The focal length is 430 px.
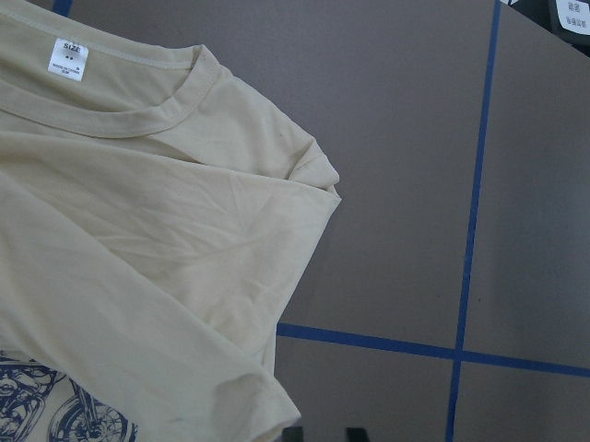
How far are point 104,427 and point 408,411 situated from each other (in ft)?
0.83

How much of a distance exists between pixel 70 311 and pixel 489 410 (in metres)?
0.40

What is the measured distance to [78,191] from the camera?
28.4 centimetres

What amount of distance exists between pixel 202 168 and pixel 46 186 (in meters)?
0.10

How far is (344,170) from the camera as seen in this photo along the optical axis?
380mm

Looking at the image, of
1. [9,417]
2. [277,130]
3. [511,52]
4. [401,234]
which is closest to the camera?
[9,417]

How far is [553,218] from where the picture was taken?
1.638 ft

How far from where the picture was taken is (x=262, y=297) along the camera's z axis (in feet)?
1.05

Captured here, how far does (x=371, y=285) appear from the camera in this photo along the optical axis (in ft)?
1.25

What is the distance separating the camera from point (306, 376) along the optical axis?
34.5 cm

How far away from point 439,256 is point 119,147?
30.0 centimetres

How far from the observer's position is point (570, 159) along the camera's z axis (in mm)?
523

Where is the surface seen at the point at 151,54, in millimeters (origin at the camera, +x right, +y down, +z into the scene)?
(-106, -124, 315)

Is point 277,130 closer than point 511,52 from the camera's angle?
Yes

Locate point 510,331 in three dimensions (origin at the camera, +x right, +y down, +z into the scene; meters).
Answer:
(0.226, 0.113, 0.451)

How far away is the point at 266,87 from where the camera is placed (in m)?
0.35

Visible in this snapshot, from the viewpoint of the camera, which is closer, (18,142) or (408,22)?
(18,142)

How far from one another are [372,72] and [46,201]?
11.62 inches

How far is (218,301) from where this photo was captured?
12.38 inches

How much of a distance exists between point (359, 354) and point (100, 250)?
0.747ft

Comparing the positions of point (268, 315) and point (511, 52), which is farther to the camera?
point (511, 52)

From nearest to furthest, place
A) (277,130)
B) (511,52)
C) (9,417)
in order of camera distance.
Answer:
1. (9,417)
2. (277,130)
3. (511,52)

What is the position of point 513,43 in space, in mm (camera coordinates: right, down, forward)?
(252, -209, 496)
